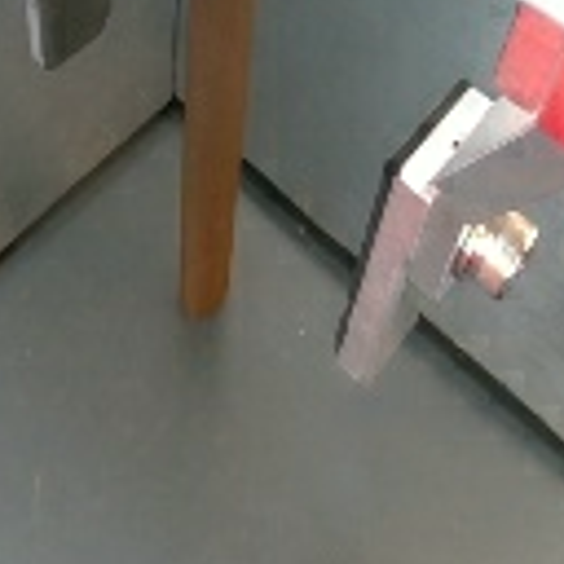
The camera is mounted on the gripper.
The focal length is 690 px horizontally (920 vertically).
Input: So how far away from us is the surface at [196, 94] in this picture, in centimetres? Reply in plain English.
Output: The distance between the lens and the surface at [196, 94] is 26.3 centimetres.
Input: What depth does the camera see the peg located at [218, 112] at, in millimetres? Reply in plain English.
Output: Looking through the camera, the peg located at [218, 112] is about 266 millimetres away.
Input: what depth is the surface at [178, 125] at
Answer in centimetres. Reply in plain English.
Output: The depth of the surface at [178, 125] is 41.0 centimetres.
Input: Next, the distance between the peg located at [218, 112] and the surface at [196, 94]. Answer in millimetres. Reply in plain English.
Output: The peg located at [218, 112] and the surface at [196, 94] sit about 10 millimetres from each other.
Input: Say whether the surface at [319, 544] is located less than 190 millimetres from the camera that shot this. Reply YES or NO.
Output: NO
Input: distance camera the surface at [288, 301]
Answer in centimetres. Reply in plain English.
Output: From the viewpoint of this photo, the surface at [288, 301] is 35.9 centimetres away.
